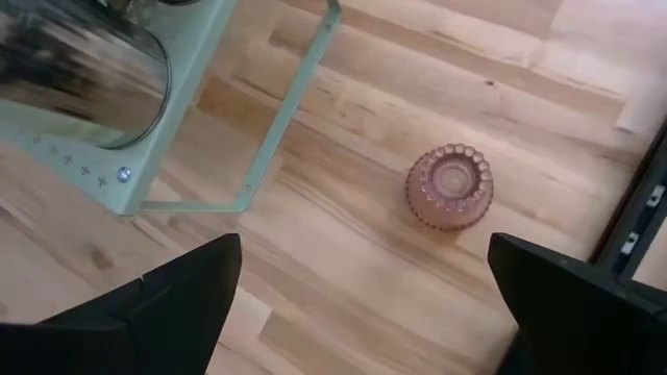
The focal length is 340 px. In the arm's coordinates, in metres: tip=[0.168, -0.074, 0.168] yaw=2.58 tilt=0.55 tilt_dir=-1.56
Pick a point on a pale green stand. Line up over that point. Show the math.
Pale green stand: at (115, 173)
Going straight down, the gripper lands at: (422, 233)
Offset right in the image ≈ -0.169 m
Offset up in the image ≈ 0.038 m
Image right, in the arm's axes = (cos(yaw), sin(yaw)) = (cos(2.58), sin(2.58)) = (-0.846, 0.533)
Image up, in the arm's axes = (-sin(yaw), cos(yaw)) = (-0.533, -0.846)
Move = offset right × image right + offset up × image up = -0.169 × (-0.846, 0.533) + 0.038 × (-0.533, -0.846) = (0.123, -0.122) m
Target = tip + move = (0.168, -0.074) + (0.123, -0.122) = (0.291, -0.196) m
Length of the move = √(0.123² + (-0.122)²) = 0.173 m
Lined up to begin with (within 0.02 m)? 0.173 ≥ 0.02, so no
